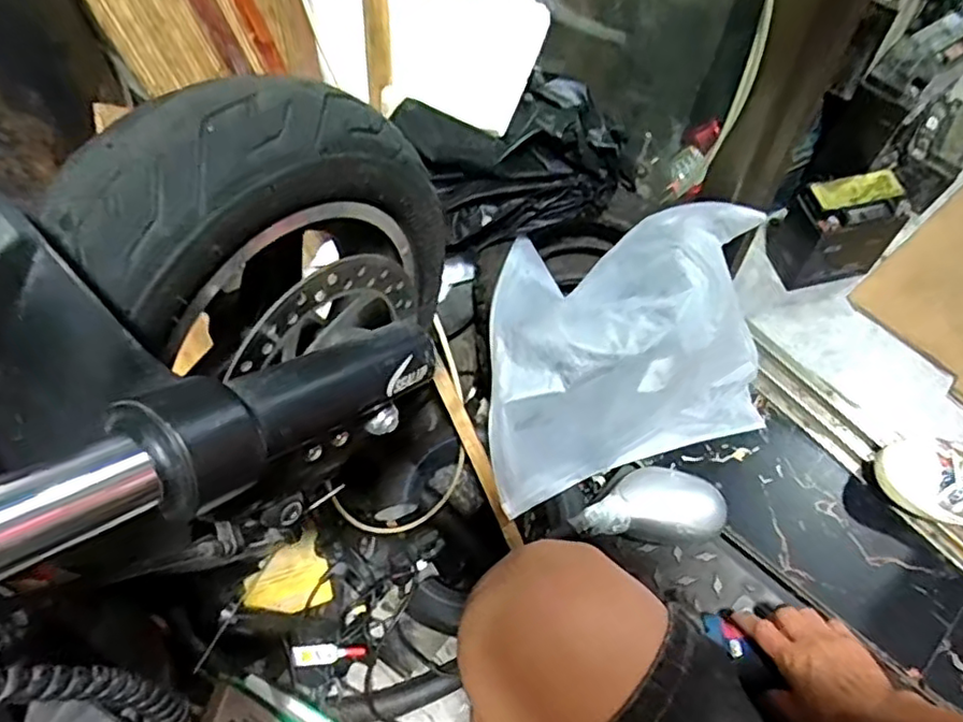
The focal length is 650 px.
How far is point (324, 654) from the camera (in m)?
0.736
